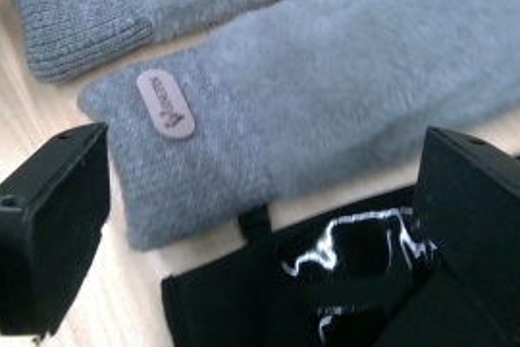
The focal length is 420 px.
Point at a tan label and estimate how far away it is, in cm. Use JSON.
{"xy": [166, 103], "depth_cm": 16.9}
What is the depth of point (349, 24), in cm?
18.8
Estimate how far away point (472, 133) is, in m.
0.198
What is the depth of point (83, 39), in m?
0.196
